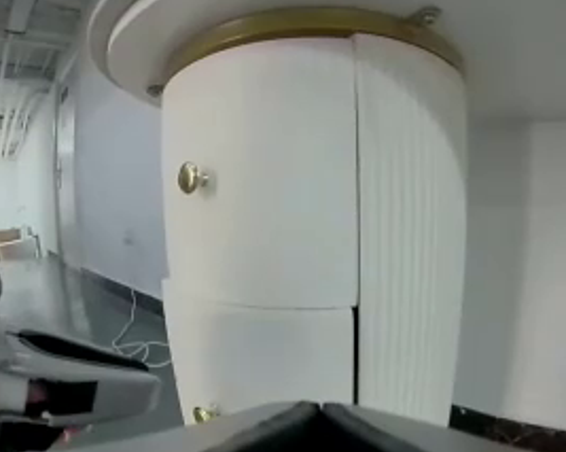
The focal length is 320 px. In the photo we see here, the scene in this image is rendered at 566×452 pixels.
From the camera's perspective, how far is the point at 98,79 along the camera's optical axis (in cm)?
217.7

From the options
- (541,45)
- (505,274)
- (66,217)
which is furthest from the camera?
(66,217)

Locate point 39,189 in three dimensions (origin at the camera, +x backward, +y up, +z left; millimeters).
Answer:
(-4218, 569, 3595)

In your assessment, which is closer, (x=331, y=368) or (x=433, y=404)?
(x=331, y=368)

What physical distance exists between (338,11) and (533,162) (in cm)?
52.4

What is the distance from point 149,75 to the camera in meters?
0.378

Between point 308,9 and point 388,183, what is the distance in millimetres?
161

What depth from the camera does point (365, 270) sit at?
0.842 ft

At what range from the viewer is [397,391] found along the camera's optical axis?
27.8 centimetres

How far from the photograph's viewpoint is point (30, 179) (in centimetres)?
475.9

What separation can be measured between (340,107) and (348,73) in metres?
0.030

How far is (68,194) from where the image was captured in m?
2.877

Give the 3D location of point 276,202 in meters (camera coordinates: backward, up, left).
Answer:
(-0.260, 0.019, 0.005)

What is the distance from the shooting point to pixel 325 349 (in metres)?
0.261

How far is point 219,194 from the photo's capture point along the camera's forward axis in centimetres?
27.6

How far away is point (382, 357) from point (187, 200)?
0.760 feet

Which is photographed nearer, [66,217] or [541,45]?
[541,45]

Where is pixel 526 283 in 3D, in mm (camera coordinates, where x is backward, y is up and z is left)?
(-537, -111, -492)

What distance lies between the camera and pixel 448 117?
0.922ft

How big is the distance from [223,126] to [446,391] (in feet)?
1.216

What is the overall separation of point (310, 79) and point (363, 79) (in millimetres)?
43

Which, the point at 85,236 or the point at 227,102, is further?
the point at 85,236

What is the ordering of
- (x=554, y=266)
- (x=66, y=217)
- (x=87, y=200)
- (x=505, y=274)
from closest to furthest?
(x=554, y=266) < (x=505, y=274) < (x=87, y=200) < (x=66, y=217)
